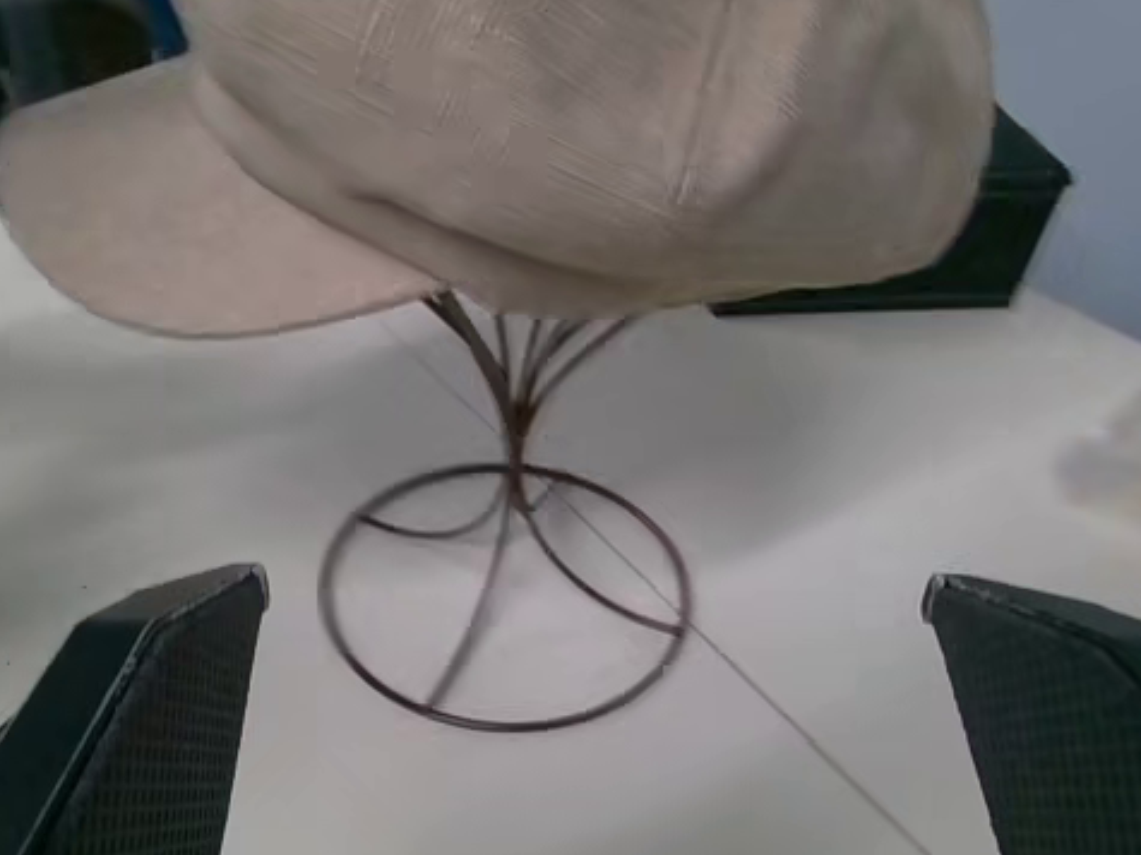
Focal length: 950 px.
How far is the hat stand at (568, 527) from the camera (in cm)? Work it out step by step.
Real size ≈ 13.2 cm
Edges: (373, 498), (674, 543)
Size in the image = √((674 − 373)² + (543 − 498)²) = 304 px
Depth = focal length × real size / size in the image = 950 × 13.2 / 304 = 41.2 cm
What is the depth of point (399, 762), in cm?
32.4
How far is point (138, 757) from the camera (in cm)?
6.8
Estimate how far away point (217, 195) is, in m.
0.228
